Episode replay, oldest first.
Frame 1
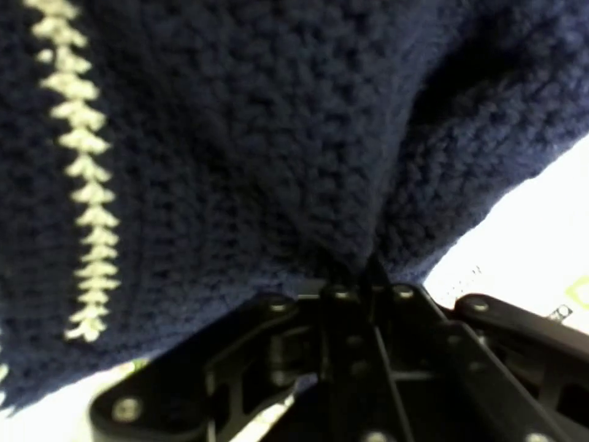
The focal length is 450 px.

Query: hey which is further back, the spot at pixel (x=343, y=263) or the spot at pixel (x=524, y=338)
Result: spot at pixel (x=343, y=263)
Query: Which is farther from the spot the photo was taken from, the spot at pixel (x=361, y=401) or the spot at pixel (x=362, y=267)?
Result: spot at pixel (x=362, y=267)
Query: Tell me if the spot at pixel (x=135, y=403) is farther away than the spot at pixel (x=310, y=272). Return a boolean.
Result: false
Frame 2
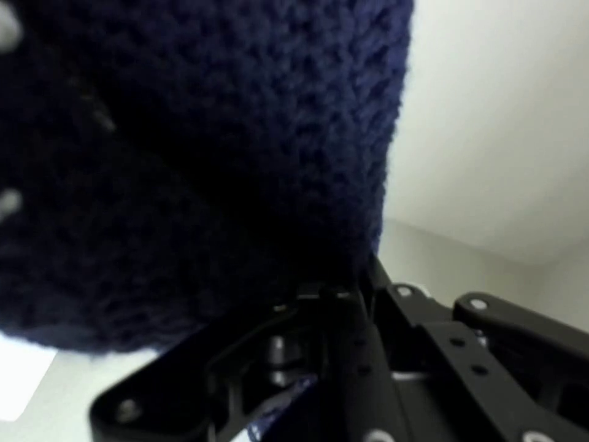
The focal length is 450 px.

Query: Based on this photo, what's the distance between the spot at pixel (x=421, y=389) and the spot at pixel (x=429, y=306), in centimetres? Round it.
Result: 3
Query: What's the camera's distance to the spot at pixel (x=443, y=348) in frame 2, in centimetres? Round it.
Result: 10
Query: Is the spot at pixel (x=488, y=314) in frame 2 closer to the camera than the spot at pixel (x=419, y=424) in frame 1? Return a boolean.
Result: false
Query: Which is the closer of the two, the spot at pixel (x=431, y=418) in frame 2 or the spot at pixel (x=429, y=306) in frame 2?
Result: spot at pixel (x=431, y=418) in frame 2
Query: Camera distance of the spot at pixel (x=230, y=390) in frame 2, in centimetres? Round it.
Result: 10
